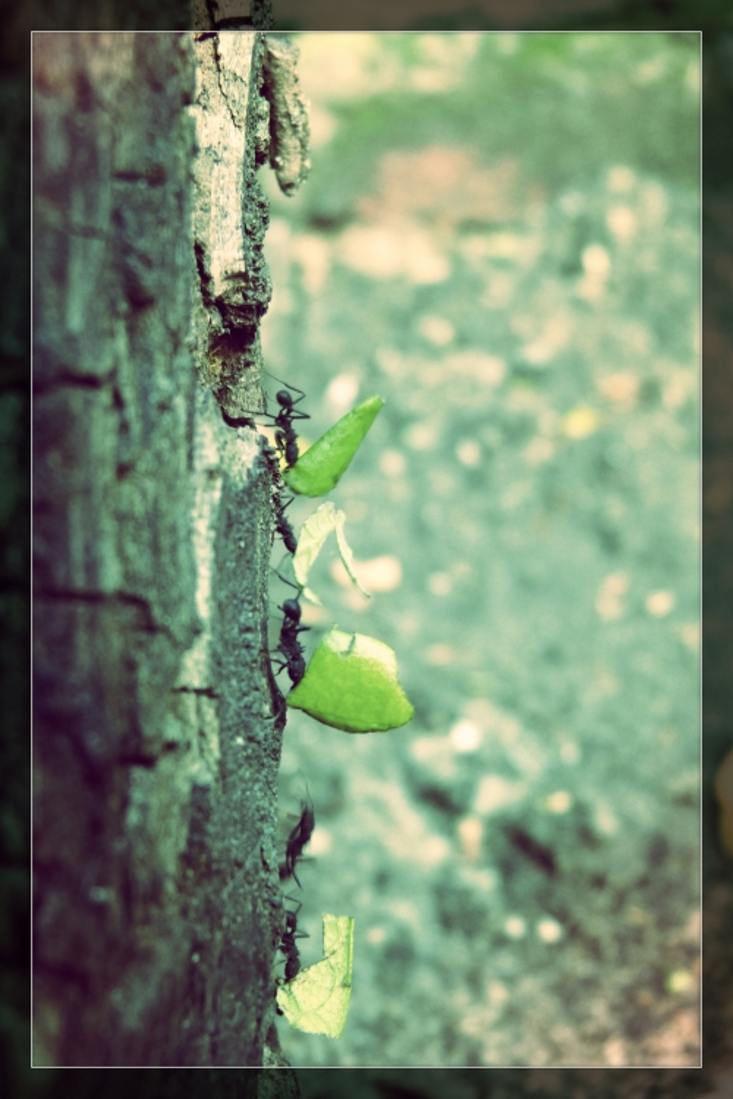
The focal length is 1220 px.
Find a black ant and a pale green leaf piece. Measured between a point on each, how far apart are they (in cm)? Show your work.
Black ant: at (291, 636), depth: about 12.1 cm
Pale green leaf piece: at (323, 983), depth: about 11.5 cm
Difference across the image: about 3.3 cm
Depth difference = 12.1 - 11.5 = 0.6 cm
Total distance = sqrt(difference across the image^2 + depth difference^2) = sqrt(3.3^2 + 0.6^2) = 3.4 cm
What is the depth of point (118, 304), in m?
0.088
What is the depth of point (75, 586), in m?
0.087
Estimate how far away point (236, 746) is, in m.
0.099
